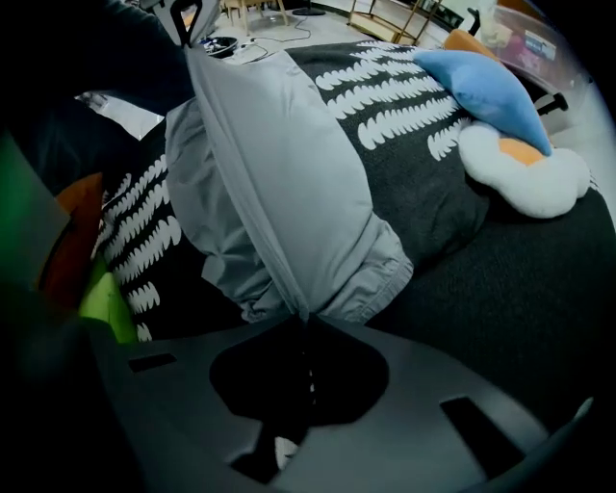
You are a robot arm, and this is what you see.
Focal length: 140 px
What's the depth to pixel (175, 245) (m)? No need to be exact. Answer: I'd say 0.15 metres.
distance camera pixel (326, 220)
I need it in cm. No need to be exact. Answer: 15 centimetres or so.
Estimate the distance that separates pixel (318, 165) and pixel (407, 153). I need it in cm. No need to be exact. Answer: Looks like 15 centimetres.
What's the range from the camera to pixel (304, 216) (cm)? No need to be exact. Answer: Pixel (304, 216) sits about 14 centimetres away.
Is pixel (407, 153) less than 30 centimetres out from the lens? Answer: Yes.
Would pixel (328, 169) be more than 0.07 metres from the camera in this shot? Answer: Yes.
